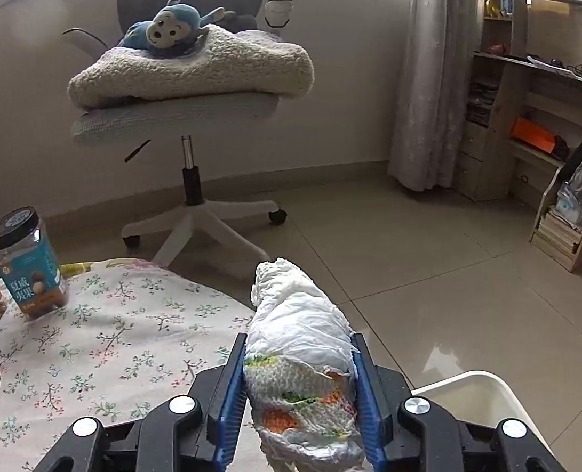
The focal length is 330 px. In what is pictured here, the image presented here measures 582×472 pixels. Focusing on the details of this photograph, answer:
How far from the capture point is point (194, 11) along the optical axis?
579 millimetres

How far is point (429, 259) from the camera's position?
1.001 metres

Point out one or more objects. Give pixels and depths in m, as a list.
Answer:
- crumpled tissue wad [302,342]: 0.096 m

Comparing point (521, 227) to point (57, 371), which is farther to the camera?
point (521, 227)

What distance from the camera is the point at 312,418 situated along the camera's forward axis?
0.083 m

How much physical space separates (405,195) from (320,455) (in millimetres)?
1457

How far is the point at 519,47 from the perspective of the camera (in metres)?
1.172

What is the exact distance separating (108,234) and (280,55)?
0.972m

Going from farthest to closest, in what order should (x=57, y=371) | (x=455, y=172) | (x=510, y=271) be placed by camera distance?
1. (x=455, y=172)
2. (x=510, y=271)
3. (x=57, y=371)

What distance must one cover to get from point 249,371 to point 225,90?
2.070 ft

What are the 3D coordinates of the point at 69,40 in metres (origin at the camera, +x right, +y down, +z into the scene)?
(-0.589, -0.536, 0.608)

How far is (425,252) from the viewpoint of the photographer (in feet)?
3.391

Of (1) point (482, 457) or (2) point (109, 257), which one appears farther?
(2) point (109, 257)

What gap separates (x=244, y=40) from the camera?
0.596 metres

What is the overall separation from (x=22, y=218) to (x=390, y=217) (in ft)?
3.855

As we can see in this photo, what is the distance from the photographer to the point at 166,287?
1.669 feet

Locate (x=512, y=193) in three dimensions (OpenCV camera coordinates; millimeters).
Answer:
(1190, -255, 1483)

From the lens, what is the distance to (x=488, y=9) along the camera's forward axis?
1.215 meters
